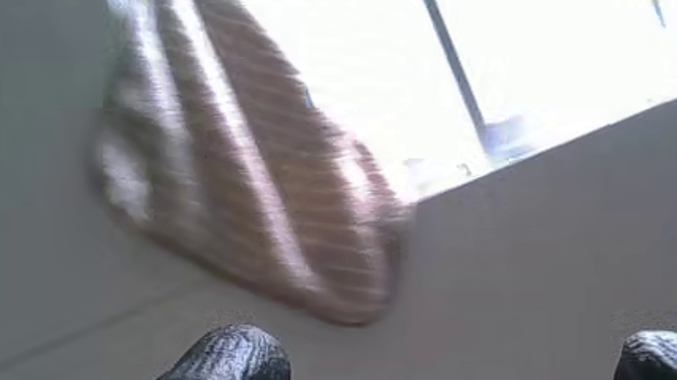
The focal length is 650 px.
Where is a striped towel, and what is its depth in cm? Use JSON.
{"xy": [241, 174], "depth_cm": 48.4}
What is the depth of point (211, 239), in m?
0.48
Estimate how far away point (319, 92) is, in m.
0.50
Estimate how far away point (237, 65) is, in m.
0.49
